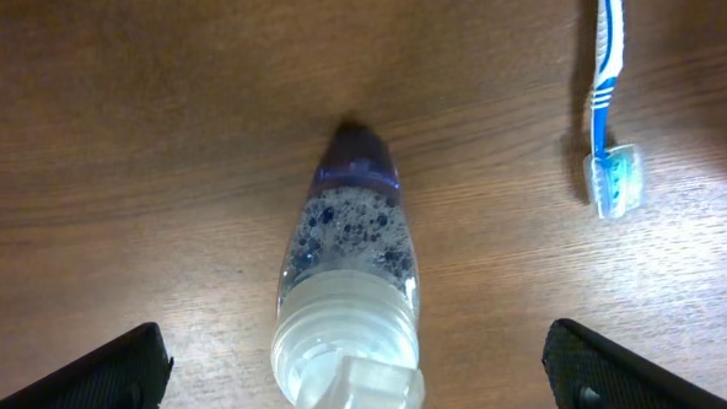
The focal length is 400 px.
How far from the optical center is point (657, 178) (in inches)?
8.53

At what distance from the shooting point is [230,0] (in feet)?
0.620

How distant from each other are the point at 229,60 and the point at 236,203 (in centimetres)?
7.7

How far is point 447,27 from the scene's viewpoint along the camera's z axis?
0.191 m

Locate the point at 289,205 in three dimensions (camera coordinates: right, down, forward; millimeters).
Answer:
(-42, 1, 228)

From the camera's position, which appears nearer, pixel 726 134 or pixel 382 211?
pixel 382 211

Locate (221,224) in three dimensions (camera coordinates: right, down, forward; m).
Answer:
(-0.083, 0.012, 0.233)

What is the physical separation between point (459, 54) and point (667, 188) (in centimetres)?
13.9

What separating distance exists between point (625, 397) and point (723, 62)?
0.208 metres

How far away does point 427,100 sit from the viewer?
204mm

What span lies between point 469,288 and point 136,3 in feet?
0.775

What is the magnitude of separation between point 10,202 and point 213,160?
0.421 feet

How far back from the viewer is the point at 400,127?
21.0cm

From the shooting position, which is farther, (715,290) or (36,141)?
(715,290)

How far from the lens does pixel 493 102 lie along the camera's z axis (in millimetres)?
204

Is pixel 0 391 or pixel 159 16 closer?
pixel 159 16

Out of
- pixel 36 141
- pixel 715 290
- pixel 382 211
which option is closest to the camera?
pixel 382 211

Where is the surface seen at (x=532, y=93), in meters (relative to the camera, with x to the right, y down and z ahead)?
(0.086, -0.056, 0.201)

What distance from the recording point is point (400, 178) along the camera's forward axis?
0.721 feet

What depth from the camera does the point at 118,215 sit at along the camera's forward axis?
233 mm

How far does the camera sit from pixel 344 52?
0.197 metres

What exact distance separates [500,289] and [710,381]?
0.544 ft

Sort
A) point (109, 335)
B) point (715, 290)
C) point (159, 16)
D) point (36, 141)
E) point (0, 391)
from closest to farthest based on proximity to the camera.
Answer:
point (159, 16) < point (36, 141) < point (715, 290) < point (109, 335) < point (0, 391)
